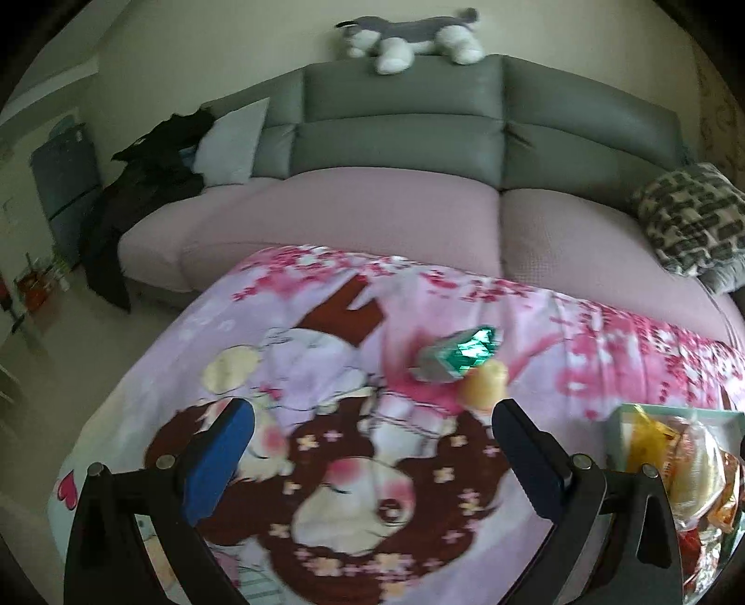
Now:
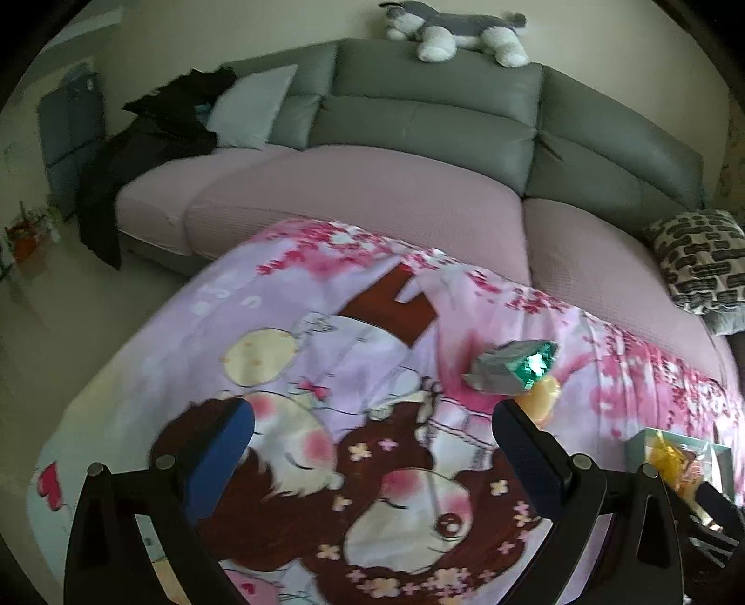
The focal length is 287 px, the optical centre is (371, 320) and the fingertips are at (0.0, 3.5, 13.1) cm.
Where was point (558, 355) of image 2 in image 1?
[513, 339]
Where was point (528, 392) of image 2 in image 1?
[465, 379]
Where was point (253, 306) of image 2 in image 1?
[228, 328]
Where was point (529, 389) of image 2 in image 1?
[464, 375]
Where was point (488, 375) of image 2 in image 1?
[426, 366]
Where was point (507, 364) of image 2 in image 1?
[437, 353]
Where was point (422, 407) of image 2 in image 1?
[366, 401]
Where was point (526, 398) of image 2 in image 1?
[466, 385]
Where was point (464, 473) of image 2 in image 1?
[407, 460]
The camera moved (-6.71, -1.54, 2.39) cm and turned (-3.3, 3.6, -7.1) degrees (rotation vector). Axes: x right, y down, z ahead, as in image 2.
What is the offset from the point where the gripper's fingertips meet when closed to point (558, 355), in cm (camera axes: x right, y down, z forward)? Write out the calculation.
In image 1: (513, 339)
Lens distortion: too large to triangulate
Estimated depth ≈ 25.7 cm
Right of the camera ≈ 20.0 cm
Down from the camera ≈ 3.7 cm
Offset = (right, down, depth) - fingertips = (20.0, 3.7, 25.7) - (0.0, 3.5, 13.1) = (20.0, 0.2, 12.6) cm
Is that point where the fingertips would close? no
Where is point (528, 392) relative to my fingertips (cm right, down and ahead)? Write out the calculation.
In image 1: (465, 379)
Lens distortion: too large to triangulate
Estimated depth ≈ 20.7 cm
Right of the camera ≈ 13.1 cm
Down from the camera ≈ 6.0 cm
Offset = (right, down, depth) - fingertips = (13.1, 6.0, 20.7) - (0.0, 3.5, 13.1) = (13.1, 2.5, 7.6) cm
Is that point where the fingertips would close? no
